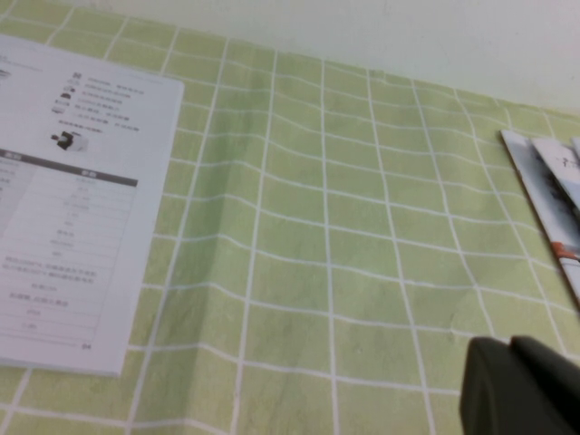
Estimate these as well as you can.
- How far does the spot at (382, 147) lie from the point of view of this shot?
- approx. 47.8cm
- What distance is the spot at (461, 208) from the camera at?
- approx. 43.7cm
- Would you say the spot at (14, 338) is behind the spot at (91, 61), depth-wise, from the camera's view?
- no
